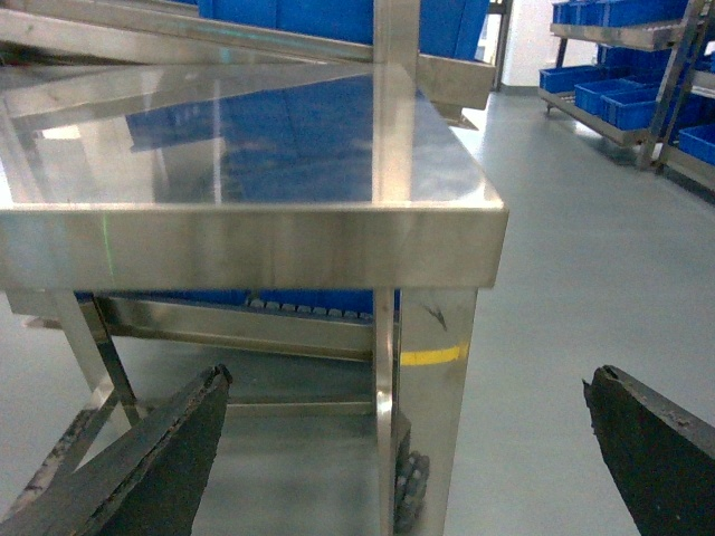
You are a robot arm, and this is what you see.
What is the depth value of the spot at column 299, row 303?
Answer:
about 101 cm
Straight-line distance, the spot at column 299, row 303 to the spot at column 64, row 450?
Answer:
about 51 cm
Assess if the spot at column 343, row 302 is at a larger distance from the camera than the spot at column 192, row 386. Answer yes or no.
Answer:
yes
Farther one, the spot at column 99, row 53 or the spot at column 84, row 357?
Answer:
the spot at column 84, row 357
I want to know how far the spot at column 325, row 307 is from the camera.
Answer:
about 102 cm
